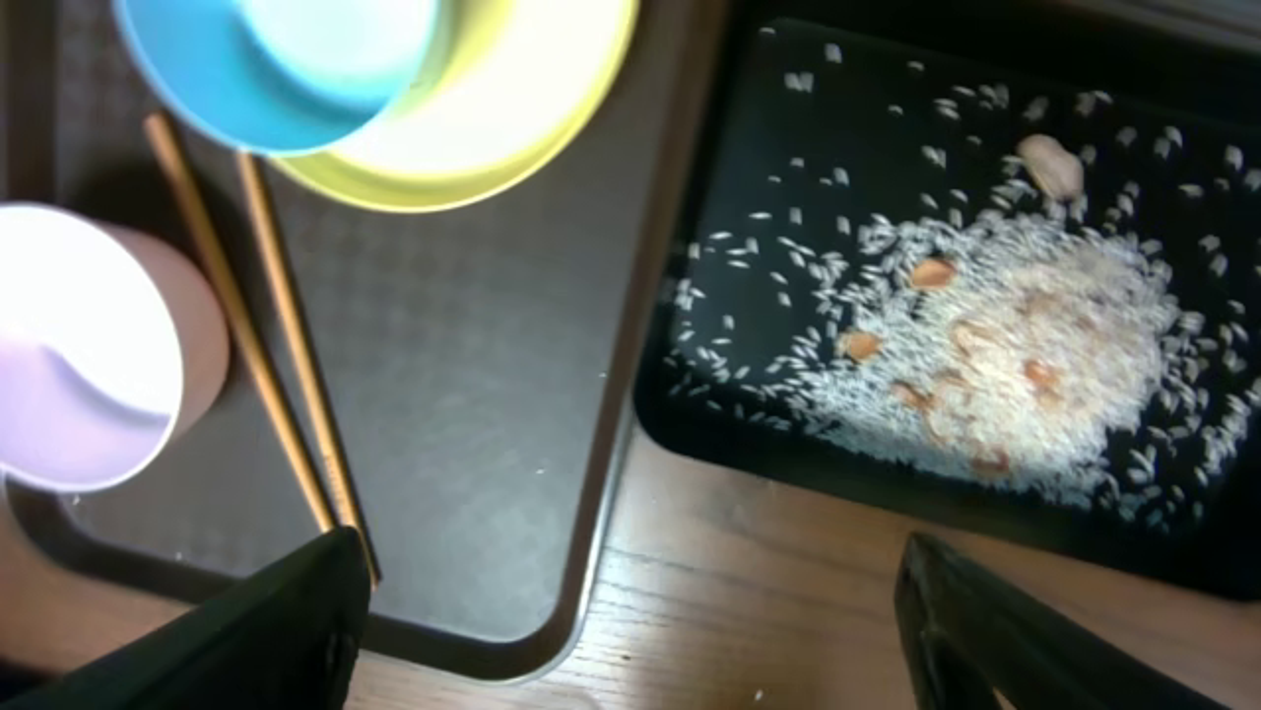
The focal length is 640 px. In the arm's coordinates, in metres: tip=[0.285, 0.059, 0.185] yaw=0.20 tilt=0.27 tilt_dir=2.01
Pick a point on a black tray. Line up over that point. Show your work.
Black tray: pixel (1171, 79)
Where the gripper would land: (656, 362)
Offset right in the image ~ 0.198 m
Offset up in the image ~ 0.115 m
Image right, in the arm's axes = (cos(yaw), sin(yaw)) = (cos(0.20), sin(0.20)) = (0.980, 0.199)
Image up, in the arm's axes = (-sin(yaw), cos(yaw)) = (-0.199, 0.980)
Move = offset right * image right + offset up * image up = 0.198 * (0.980, 0.199) + 0.115 * (-0.199, 0.980) = (0.171, 0.152) m
Target = tip + move = (0.285, 0.059) + (0.171, 0.152) = (0.456, 0.211) m
Length of the move = sqrt(0.171**2 + 0.152**2) = 0.229 m
Lined up before moving (within 0.02 m)? 0.229 >= 0.02, so no
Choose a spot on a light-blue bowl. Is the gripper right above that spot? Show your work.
Light-blue bowl: pixel (278, 71)
Where the gripper would land: (656, 362)
Offset right in the image ~ -0.161 m
Offset up in the image ~ 0.123 m
Image right, in the arm's axes = (cos(yaw), sin(yaw)) = (cos(0.20), sin(0.20)) = (0.980, 0.199)
Image up, in the arm's axes = (-sin(yaw), cos(yaw)) = (-0.199, 0.980)
Move = offset right * image right + offset up * image up = -0.161 * (0.980, 0.199) + 0.123 * (-0.199, 0.980) = (-0.182, 0.089) m
Target = tip + move = (0.285, 0.059) + (-0.182, 0.089) = (0.103, 0.148) m
Length of the move = sqrt((-0.182)**2 + 0.089**2) = 0.203 m
Lined up (within 0.02 m)? 0.203 >= 0.02, so no
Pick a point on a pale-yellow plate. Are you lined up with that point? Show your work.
Pale-yellow plate: pixel (465, 141)
Where the gripper would land: (656, 362)
Offset right in the image ~ -0.082 m
Offset up in the image ~ 0.094 m
Image right, in the arm's axes = (cos(yaw), sin(yaw)) = (cos(0.20), sin(0.20)) = (0.980, 0.199)
Image up, in the arm's axes = (-sin(yaw), cos(yaw)) = (-0.199, 0.980)
Move = offset right * image right + offset up * image up = -0.082 * (0.980, 0.199) + 0.094 * (-0.199, 0.980) = (-0.099, 0.076) m
Target = tip + move = (0.285, 0.059) + (-0.099, 0.076) = (0.186, 0.135) m
Length of the move = sqrt((-0.099)**2 + 0.076**2) = 0.125 m
Lined up (within 0.02 m)? 0.125 >= 0.02, so no
